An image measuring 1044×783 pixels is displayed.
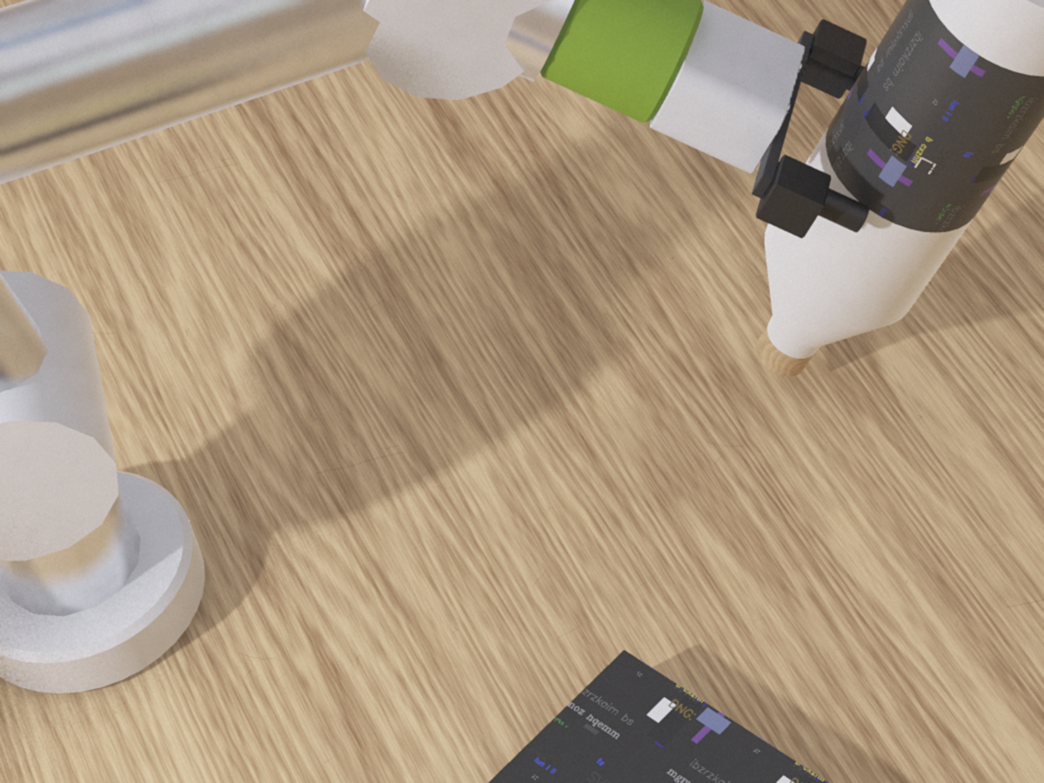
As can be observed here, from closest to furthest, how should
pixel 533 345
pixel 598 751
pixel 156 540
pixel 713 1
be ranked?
pixel 598 751, pixel 156 540, pixel 533 345, pixel 713 1

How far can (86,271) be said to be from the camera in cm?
174.7

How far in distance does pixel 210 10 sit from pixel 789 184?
29.5 cm

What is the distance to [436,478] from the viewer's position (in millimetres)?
1588

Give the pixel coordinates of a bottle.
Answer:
(906, 169)

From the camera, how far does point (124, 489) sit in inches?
61.92

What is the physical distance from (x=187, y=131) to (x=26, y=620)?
415 millimetres

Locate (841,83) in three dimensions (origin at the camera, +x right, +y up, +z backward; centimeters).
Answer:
(16.7, 16.1, -150.0)

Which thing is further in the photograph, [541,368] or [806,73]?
[541,368]

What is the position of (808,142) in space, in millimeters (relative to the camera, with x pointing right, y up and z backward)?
(172, 149, -1718)

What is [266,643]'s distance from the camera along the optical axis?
5.017 ft

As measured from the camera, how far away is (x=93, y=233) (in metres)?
1.77

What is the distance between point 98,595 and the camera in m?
1.52

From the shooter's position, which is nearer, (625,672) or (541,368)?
(625,672)

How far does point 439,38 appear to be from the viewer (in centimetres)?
141.7

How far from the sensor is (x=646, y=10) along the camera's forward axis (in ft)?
4.68

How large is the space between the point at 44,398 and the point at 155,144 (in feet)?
1.44

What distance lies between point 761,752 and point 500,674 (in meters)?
0.16
